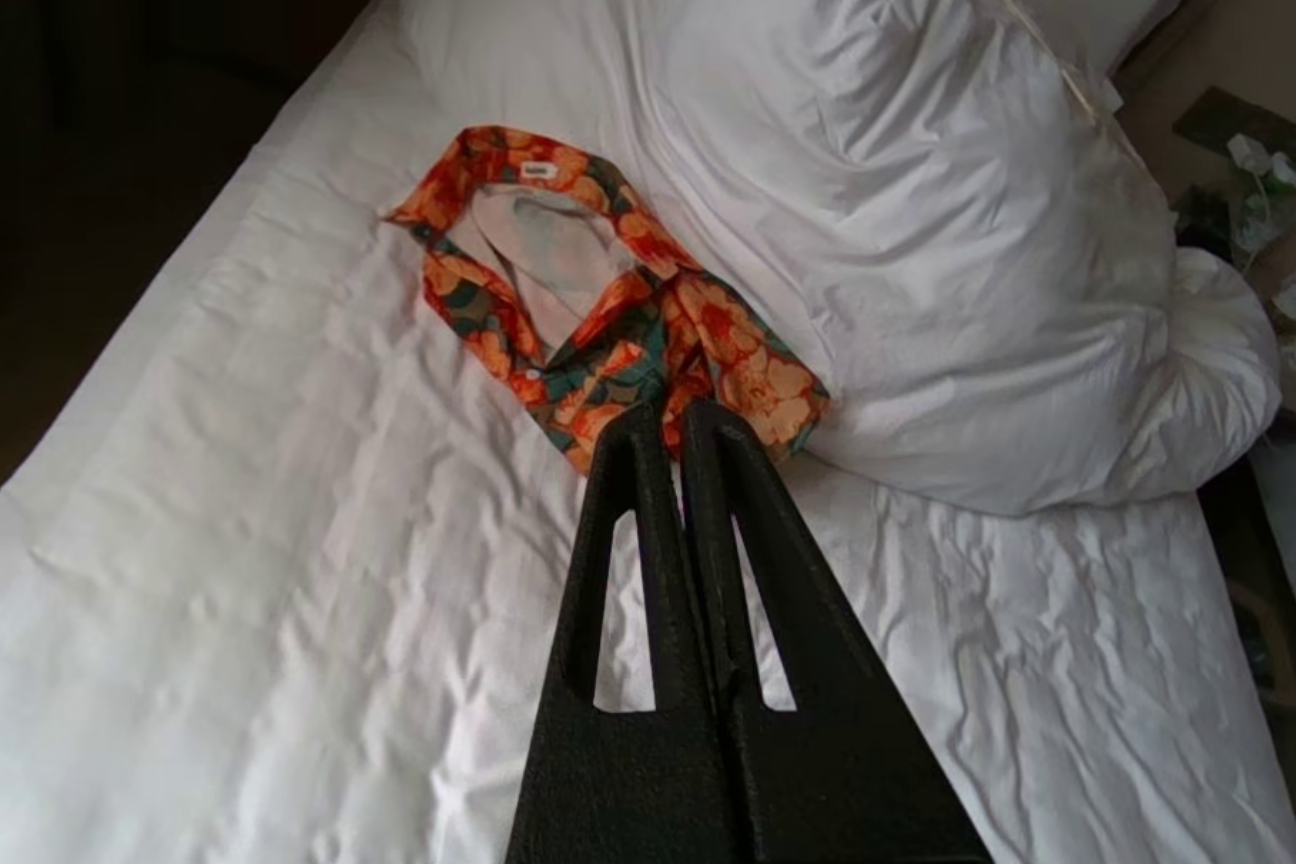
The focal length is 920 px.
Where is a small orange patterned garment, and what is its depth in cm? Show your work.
Pixel: (566, 288)
Edge pixels: (518, 397), (678, 245)
Apparent span = √((678 − 518)² + (397 − 245)²) = 221 px
Actual span ≈ 20.8 cm
Depth = focal length × actual span / apparent span = 920 × 20.8 / 221 = 86.6 cm
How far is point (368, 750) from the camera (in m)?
0.63
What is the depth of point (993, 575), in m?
0.93
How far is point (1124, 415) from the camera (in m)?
0.93
